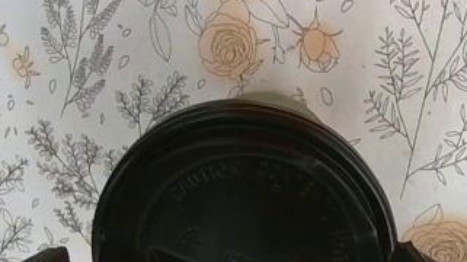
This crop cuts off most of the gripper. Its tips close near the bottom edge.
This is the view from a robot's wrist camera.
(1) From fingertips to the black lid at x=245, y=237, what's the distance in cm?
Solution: 0.7 cm.
